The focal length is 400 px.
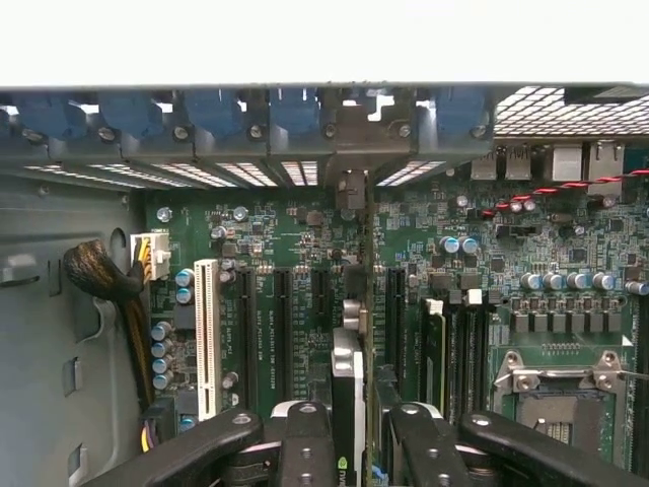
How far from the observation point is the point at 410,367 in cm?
22.4

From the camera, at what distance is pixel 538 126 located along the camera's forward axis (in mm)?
167

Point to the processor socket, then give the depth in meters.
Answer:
(564,381), 0.223 meters

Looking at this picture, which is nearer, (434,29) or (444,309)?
(434,29)

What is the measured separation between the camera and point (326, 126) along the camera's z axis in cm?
10.8

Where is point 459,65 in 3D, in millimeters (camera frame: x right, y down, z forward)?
(23, -31, 68)

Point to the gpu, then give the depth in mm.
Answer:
(347,371), 146 mm

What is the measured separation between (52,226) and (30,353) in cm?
4.7

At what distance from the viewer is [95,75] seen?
67 millimetres

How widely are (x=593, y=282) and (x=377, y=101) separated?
18.5 centimetres

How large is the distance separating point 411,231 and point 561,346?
0.353 ft

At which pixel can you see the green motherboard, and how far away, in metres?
(293, 255), 0.220 metres

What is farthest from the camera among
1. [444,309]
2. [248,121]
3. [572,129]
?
[444,309]

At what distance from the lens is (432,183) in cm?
21.7

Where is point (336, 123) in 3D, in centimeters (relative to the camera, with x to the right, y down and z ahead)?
(0.3, -3.4, 10.9)

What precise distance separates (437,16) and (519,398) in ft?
0.71

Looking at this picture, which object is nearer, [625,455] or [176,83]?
[176,83]

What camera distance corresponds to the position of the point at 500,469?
92mm

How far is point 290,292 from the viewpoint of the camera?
0.718 ft

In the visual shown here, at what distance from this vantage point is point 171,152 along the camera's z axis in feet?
0.36
